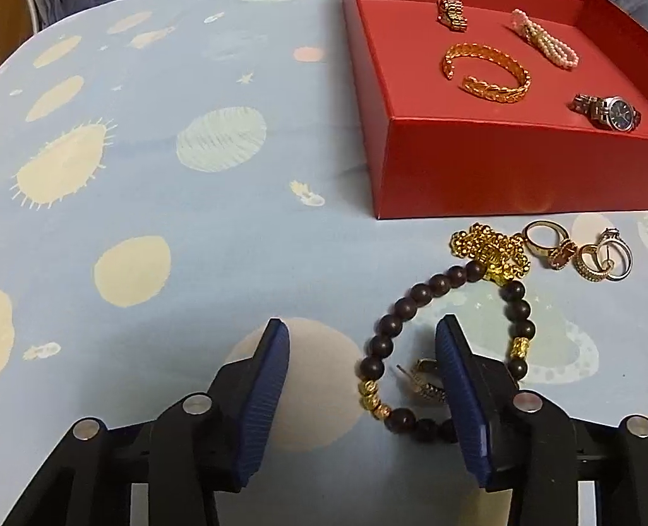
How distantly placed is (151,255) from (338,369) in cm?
8.5

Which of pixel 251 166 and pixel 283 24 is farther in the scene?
pixel 283 24

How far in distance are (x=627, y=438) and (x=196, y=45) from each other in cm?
30.1

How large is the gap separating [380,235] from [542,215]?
75mm

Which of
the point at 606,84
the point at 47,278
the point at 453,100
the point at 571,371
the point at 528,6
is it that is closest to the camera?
the point at 571,371

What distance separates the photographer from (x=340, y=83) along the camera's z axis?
20.2 centimetres

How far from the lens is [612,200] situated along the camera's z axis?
0.143 m

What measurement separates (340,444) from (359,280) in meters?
0.058

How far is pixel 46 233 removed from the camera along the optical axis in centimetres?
15.4

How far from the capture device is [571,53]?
0.715 feet

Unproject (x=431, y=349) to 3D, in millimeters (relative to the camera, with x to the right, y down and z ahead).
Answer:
(35, 29, 124)

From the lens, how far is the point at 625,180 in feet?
0.429

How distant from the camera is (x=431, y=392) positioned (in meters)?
0.117

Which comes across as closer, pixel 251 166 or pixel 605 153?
pixel 605 153

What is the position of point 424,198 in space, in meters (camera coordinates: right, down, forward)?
(0.037, -0.024, 0.140)

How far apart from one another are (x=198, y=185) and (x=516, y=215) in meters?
0.139

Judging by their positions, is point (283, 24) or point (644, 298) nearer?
point (644, 298)

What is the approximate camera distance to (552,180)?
132 mm

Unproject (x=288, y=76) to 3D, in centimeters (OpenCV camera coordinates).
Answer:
(-2.3, -10.7, 20.8)

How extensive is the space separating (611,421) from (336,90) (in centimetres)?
20.4

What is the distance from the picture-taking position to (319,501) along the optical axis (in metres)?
0.100

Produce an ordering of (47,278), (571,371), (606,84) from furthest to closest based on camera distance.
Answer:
(606,84) → (47,278) → (571,371)

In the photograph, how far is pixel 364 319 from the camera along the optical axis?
131mm
